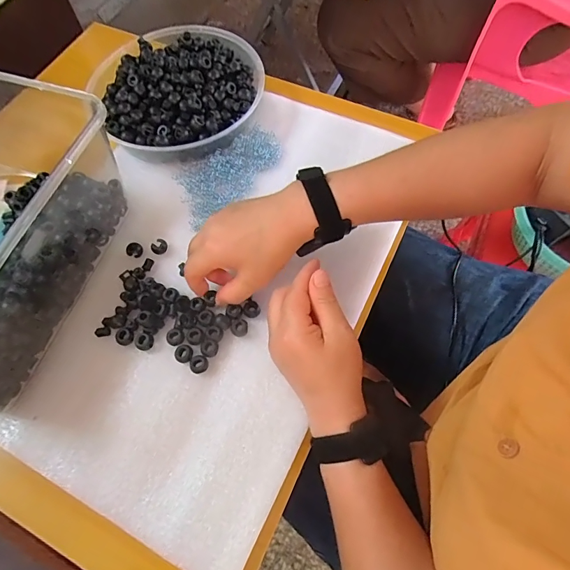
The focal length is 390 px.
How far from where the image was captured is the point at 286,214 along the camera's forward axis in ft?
1.149

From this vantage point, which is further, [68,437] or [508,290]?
[508,290]

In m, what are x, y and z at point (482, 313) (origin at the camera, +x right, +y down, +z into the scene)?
(0.229, 0.034, 0.456)

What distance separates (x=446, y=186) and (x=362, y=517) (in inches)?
11.05

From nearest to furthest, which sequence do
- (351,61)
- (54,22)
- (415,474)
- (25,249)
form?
(25,249)
(415,474)
(351,61)
(54,22)

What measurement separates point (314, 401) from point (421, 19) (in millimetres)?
764

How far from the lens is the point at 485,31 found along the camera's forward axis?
0.688 metres

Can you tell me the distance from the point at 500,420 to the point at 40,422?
0.397m

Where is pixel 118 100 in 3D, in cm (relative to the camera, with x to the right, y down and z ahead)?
(-20.6, -22.7, 48.6)

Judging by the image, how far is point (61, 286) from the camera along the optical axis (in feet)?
1.290

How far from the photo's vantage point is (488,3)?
682 mm

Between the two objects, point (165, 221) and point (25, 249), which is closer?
point (25, 249)

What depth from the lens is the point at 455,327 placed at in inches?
17.89

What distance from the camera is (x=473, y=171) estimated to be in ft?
1.093

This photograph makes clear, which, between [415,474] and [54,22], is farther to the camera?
[54,22]

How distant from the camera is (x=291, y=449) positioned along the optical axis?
359 mm

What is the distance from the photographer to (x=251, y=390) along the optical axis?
38.3 cm

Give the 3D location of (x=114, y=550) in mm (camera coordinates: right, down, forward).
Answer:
(-146, 228, 338)

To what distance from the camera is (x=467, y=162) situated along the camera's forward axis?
0.332 meters

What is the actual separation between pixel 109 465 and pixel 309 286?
24.3 centimetres

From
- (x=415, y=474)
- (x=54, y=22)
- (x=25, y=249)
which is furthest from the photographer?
(x=54, y=22)

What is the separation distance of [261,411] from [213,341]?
0.083 meters

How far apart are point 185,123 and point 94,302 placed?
23.3cm
